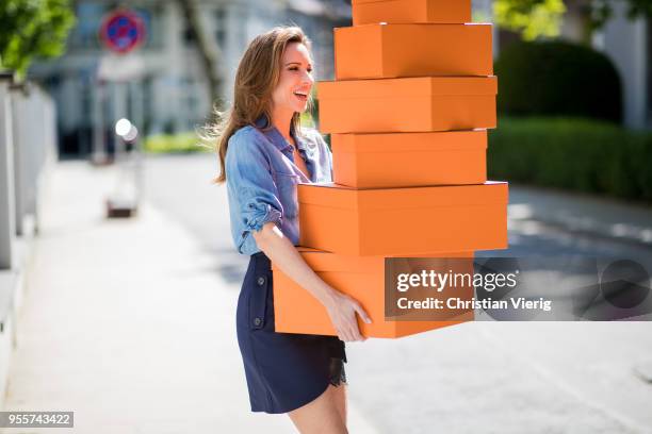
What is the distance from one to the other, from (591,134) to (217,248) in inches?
339

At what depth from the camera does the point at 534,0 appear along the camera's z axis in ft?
59.9

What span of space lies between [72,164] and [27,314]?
3474 cm

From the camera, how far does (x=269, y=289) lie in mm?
3580

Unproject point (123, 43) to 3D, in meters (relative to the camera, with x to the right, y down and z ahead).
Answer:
(-3.54, -3.04, 20.05)

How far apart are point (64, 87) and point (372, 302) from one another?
61165 mm

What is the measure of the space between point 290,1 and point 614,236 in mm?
63679

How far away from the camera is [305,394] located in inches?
140

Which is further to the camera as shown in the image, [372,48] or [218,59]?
[218,59]

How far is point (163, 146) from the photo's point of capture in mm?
50750

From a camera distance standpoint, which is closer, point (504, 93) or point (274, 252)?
point (274, 252)

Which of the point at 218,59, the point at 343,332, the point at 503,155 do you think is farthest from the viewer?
the point at 218,59

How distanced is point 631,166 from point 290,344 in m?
16.1

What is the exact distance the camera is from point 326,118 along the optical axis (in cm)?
356

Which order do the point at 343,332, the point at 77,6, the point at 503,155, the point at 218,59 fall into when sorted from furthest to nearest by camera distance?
the point at 77,6 > the point at 218,59 > the point at 503,155 > the point at 343,332

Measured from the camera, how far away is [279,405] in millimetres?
3551

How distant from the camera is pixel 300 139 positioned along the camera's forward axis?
12.5 feet

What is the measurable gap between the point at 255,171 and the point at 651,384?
438cm

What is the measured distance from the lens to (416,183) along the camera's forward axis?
340cm

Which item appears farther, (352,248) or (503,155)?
(503,155)

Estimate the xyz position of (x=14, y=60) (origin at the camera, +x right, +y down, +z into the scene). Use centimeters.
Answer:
(-499, -252, 1841)

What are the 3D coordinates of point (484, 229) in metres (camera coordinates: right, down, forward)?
(0.47, 0.04, 3.41)

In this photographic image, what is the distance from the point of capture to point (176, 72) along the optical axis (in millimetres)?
64500
